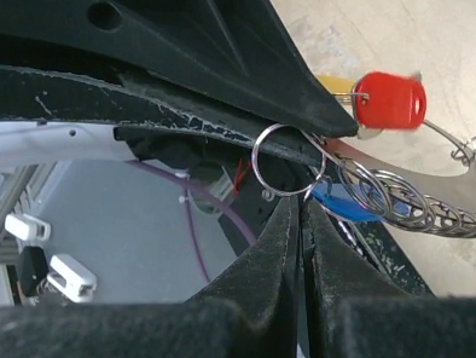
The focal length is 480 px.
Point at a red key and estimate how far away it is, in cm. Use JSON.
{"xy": [393, 100], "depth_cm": 18.1}
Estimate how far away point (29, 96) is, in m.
0.146
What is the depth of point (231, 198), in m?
0.530
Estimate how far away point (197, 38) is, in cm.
15.9
